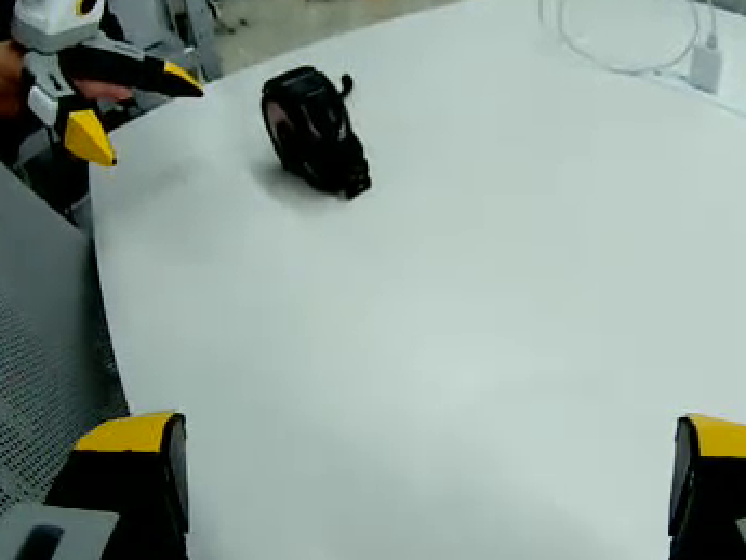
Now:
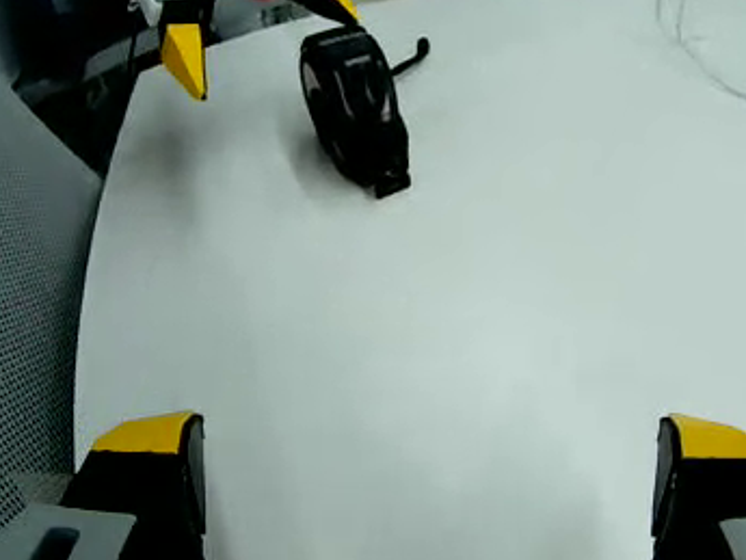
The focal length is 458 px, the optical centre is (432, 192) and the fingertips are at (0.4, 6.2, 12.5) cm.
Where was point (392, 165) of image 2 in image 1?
[355, 172]
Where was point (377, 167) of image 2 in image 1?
[343, 174]
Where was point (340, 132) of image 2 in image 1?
[308, 153]
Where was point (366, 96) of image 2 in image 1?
[329, 117]
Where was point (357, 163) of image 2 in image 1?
[326, 174]
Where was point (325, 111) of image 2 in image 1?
[292, 138]
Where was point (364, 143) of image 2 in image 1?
[329, 158]
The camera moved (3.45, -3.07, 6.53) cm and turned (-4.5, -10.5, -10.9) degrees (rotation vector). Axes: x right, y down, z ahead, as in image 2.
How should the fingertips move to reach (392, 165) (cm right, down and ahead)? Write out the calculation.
Match in image 1: (355, 172)
Lens distortion: small
With the camera's turn undone = (355, 172) rotated by (4.5, 10.5, 10.9) degrees = (447, 130)
Parallax in x = 447 − 392 = 55 px
Pixels from centre = 447 − 432 = 15 px
Depth = (focal length × move right − pixels from centre × move ahead) / parallax = (458 × 3.45 − 15 × 6.53) / 55 = (1580.1 − 97.95) / 55 = 1482.15 / 55 = 26.9 cm
Right of the camera = (x − centre x) × depth / focal length = (392 − 432) × 26.9 / 458 = -2.3 cm
Down from the camera = (y − centre y) × depth / focal length = (165 − 192) × 26.9 / 458 = -1.6 cm
Offset = (right, down, depth) − fingertips = (-2.3, -1.6, 26.9) − (0.4, 6.2, 12.5) = (-2.7, -7.8, 14.4) cm
Is that point where the fingertips would close? no
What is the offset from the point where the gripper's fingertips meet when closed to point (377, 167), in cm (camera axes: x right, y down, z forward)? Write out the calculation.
Match in image 1: (343, 174)
Lens distortion: small
With the camera's turn undone = (343, 174) rotated by (4.5, 10.5, 10.9) degrees = (436, 130)
Parallax in x = 436 − 377 = 59 px
Pixels from centre = 436 − 432 = 4 px
Depth = (focal length × move right − pixels from centre × move ahead) / parallax = (458 × 3.45 − 4 × 6.53) / 59 = (1580.1 − 26.12) / 59 = 1553.98 / 59 = 26.3 cm
Right of the camera = (x − centre x) × depth / focal length = (377 − 432) × 26.3 / 458 = -3.2 cm
Down from the camera = (y − centre y) × depth / focal length = (167 − 192) × 26.3 / 458 = -1.4 cm
Offset = (right, down, depth) − fingertips = (-3.2, -1.4, 26.3) − (0.4, 6.2, 12.5) = (-3.6, -7.6, 13.8) cm
Is that point where the fingertips would close? no
